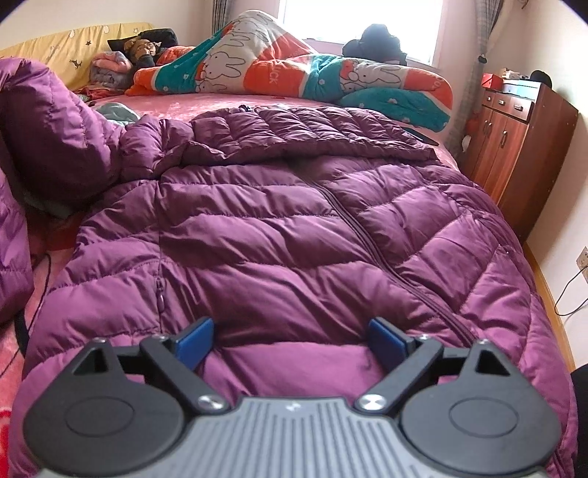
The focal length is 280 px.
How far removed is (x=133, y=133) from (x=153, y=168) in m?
0.058

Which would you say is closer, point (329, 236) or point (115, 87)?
point (329, 236)

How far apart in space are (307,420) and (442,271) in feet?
0.539

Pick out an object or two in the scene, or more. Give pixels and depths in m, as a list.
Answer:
- rumpled cartoon quilt (294, 70): 0.774 m
- bed (228, 101): 0.666 m

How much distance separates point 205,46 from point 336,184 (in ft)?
3.464

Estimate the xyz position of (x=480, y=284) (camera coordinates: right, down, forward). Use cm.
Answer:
(14.1, 2.0, 17.3)

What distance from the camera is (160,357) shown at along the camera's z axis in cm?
7.7

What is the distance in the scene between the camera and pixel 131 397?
0.054 meters

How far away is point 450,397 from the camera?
0.182 ft

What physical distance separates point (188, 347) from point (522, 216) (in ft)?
5.190

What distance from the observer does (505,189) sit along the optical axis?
1.039m

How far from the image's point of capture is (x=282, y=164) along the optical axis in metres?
0.287

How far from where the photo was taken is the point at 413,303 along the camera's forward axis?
153 mm

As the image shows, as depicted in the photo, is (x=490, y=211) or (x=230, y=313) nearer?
(x=230, y=313)

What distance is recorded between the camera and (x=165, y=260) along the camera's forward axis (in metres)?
0.170

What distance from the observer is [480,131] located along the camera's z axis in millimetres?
1401

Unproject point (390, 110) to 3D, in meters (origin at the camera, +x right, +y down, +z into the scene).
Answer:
(0.296, -0.447, 0.716)

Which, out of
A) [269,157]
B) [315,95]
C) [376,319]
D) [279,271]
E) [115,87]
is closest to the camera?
[376,319]
